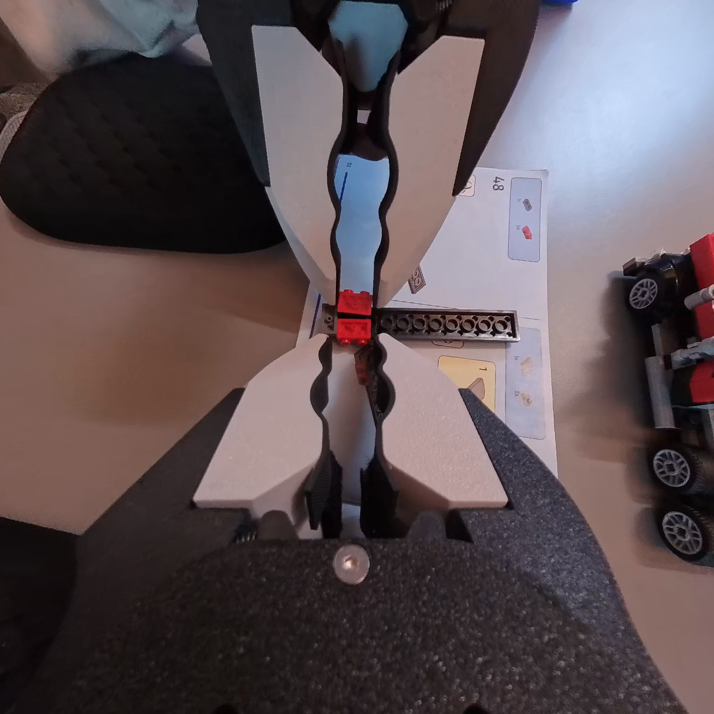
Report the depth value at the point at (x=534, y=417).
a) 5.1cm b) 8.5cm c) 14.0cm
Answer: c
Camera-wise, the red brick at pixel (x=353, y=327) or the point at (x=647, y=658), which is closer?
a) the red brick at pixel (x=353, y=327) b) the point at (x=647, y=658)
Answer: b
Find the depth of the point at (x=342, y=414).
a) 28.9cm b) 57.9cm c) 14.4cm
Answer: c
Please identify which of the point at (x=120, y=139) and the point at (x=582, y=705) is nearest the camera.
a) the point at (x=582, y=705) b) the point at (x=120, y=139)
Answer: a
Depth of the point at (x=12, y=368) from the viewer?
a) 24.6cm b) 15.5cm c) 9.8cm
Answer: b
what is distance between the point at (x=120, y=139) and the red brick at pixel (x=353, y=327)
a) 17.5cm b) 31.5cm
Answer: a
